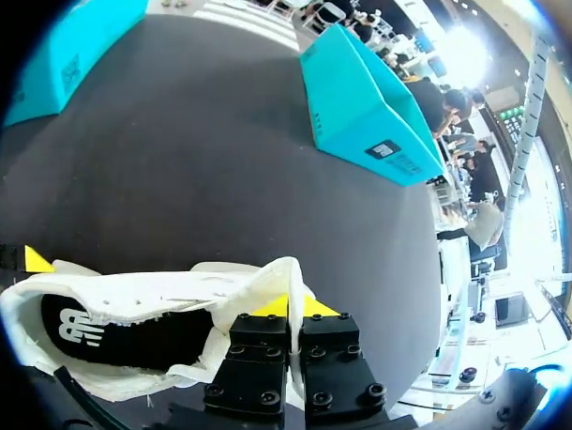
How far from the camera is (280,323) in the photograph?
0.261ft

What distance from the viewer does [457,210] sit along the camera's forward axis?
225.8cm

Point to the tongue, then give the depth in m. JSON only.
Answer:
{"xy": [284, 272], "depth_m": 0.119}

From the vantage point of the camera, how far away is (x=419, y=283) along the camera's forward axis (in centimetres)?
44.4

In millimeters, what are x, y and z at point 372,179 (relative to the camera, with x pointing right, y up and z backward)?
(187, 78, -396)

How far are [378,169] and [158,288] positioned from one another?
1.414ft

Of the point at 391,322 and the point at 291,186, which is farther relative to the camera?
the point at 391,322

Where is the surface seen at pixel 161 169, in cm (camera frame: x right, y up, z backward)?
(-13.1, 4.9, -17.5)

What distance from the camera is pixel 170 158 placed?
0.183 meters

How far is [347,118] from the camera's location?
0.839 ft

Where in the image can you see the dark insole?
(124, 331)

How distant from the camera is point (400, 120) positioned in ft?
0.748

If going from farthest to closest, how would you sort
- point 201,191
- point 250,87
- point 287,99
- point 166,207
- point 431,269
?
point 431,269
point 287,99
point 250,87
point 201,191
point 166,207

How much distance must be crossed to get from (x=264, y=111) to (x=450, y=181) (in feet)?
7.255

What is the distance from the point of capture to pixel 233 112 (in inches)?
9.49

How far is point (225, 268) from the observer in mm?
183

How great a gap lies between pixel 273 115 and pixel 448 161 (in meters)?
2.790

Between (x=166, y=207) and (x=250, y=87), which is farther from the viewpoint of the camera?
(x=250, y=87)

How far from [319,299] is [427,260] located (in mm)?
489
